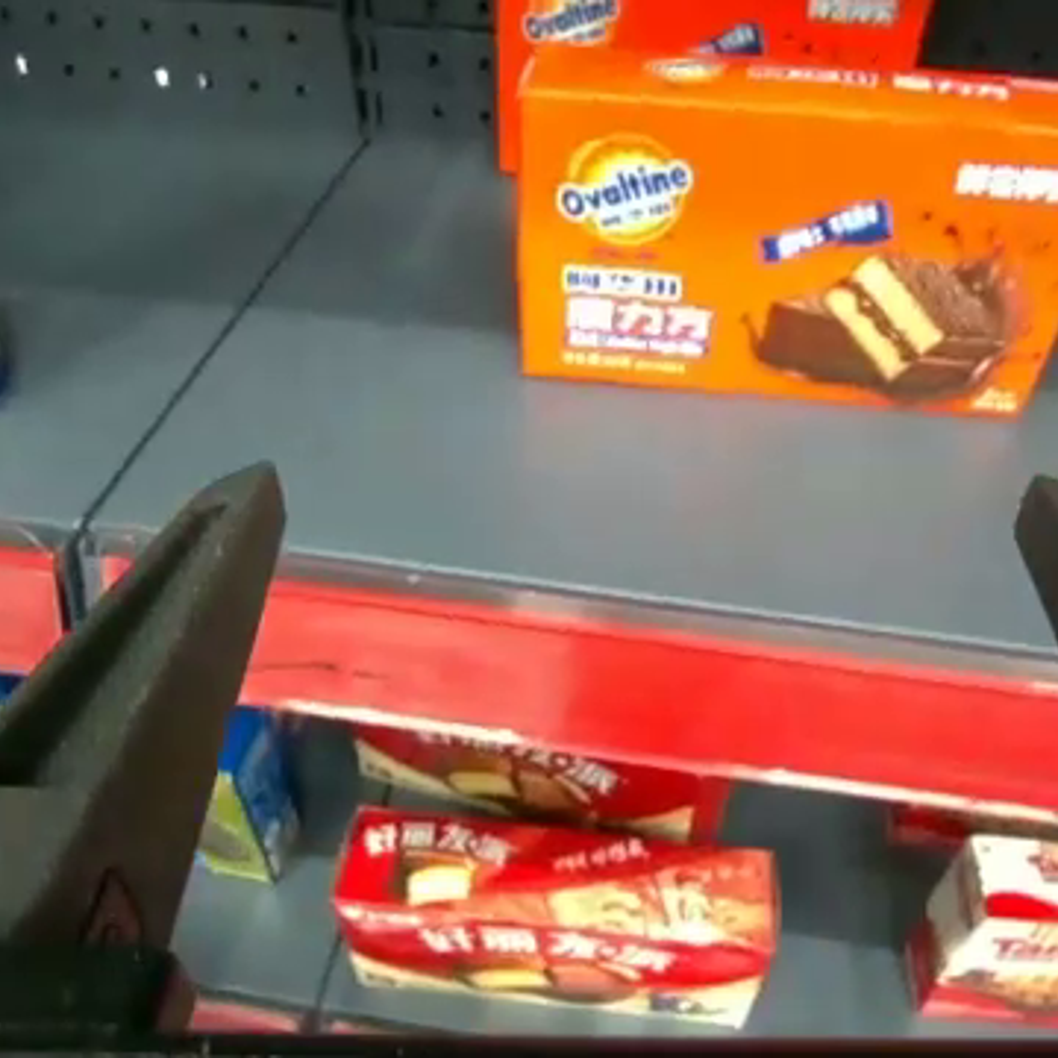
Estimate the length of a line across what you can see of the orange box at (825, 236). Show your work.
Physical size ~ 9.9 cm
Edge pixels: (815, 397), (836, 69)
Apparent size = sqrt((836 - 815)**2 + (397 - 69)**2) = 329 px
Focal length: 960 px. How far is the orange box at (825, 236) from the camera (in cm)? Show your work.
Distance from the camera = focal length * physical size / apparent size = 960 * 9.9 / 329 = 28.9 cm
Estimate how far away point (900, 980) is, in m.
0.569
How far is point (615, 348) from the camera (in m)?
0.316
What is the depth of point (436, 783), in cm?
63.3
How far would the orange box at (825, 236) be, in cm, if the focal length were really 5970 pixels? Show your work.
Distance from the camera = focal length * physical size / apparent size = 5970 * 9.9 / 329 = 179.6 cm
